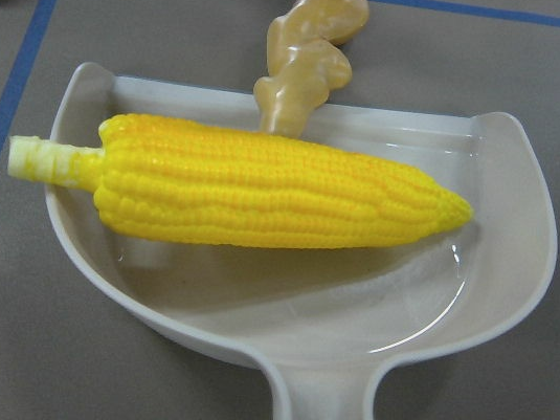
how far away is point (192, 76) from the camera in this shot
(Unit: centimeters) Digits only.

28.8

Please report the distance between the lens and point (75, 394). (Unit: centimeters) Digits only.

20.5

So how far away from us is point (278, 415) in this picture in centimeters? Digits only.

13.7

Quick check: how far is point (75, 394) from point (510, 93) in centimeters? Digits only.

30.0

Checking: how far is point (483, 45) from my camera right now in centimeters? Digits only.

33.1

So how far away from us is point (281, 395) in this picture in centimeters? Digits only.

13.8

